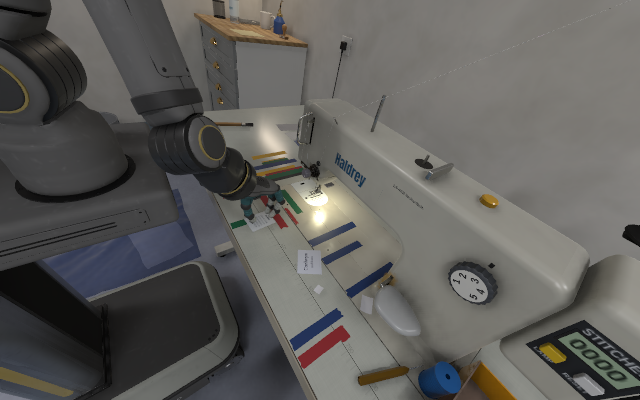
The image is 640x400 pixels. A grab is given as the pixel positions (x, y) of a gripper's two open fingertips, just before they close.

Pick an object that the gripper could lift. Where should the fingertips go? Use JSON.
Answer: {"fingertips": [[470, 191], [506, 213]]}

